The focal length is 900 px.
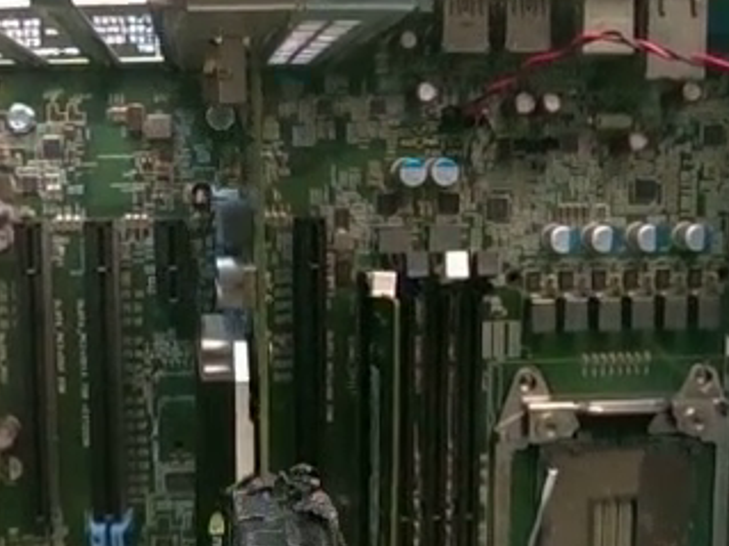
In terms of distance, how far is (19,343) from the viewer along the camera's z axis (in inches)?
10.10

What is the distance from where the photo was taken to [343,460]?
279mm

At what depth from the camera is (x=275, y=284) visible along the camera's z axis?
26.9cm

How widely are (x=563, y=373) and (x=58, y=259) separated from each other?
0.158 meters

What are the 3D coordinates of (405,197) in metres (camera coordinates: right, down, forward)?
(0.012, -0.023, 0.274)

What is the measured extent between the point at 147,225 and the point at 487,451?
12.5 cm

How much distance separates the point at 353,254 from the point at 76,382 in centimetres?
9.2

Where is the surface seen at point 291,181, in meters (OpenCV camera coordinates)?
(-0.022, -0.027, 0.268)

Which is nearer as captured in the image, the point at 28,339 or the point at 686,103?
the point at 28,339

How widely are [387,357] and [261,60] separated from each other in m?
0.089

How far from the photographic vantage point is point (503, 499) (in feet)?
0.950

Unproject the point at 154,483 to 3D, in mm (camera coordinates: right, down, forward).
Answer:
(-64, 64, 270)

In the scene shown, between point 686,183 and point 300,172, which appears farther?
point 686,183

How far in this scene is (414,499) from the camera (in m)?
0.282

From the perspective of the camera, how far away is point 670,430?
29.6cm

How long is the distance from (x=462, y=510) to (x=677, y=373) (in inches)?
3.13

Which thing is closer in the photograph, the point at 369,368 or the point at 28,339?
the point at 28,339

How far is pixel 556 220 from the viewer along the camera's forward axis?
28.3 cm

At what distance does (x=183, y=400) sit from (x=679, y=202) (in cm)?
16.3

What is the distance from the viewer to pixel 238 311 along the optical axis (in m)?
0.211

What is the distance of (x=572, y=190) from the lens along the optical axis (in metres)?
0.283
